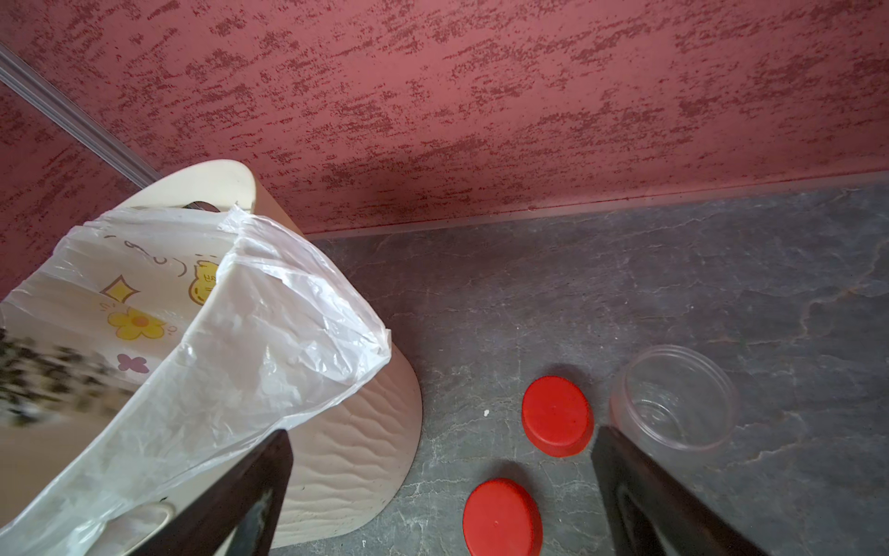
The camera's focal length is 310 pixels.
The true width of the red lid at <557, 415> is 6.6 cm.
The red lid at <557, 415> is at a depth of 31.0 cm.
